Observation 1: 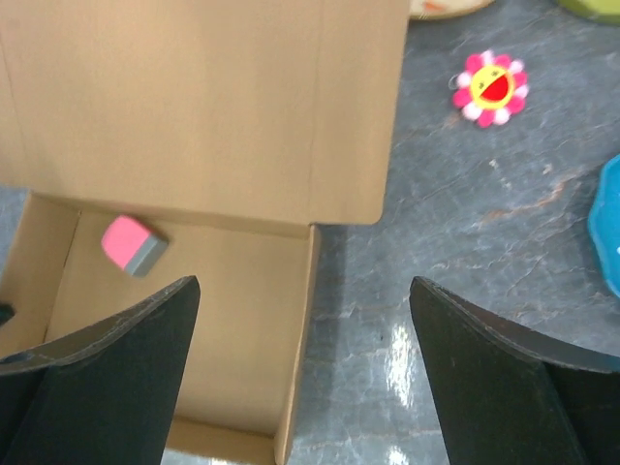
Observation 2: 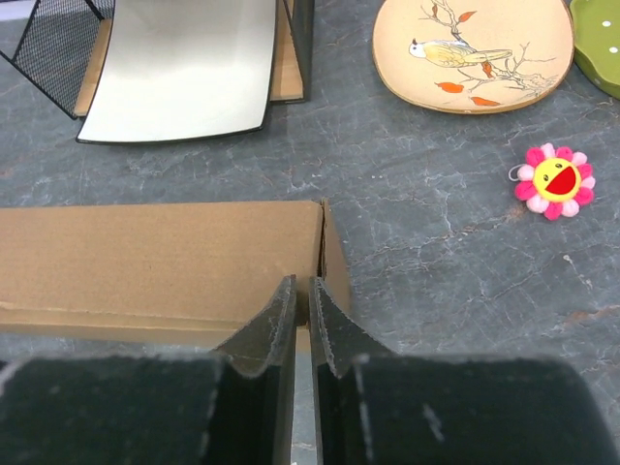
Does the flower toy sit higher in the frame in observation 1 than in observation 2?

yes

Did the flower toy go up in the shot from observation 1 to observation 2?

no

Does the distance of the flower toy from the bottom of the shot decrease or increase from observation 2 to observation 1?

increase

